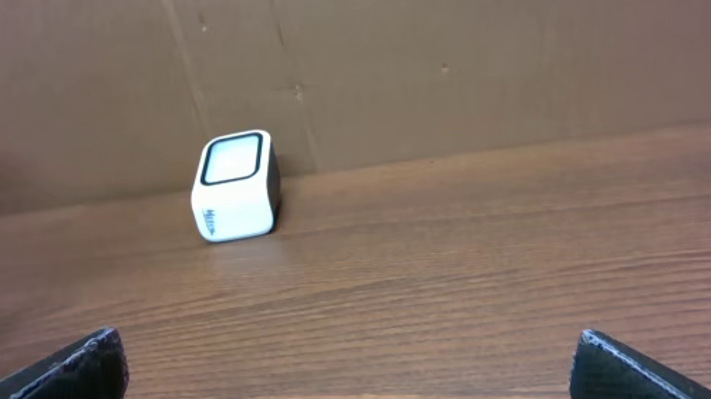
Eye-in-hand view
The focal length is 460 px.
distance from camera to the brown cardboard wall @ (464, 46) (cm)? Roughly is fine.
~56 centimeters

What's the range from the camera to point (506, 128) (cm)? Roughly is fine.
~60 centimeters

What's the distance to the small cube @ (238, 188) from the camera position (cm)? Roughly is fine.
~51 centimeters

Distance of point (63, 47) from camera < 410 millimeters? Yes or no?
no

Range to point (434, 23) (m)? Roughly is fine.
~0.55 meters

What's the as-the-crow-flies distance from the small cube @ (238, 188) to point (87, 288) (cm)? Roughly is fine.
~20 centimeters

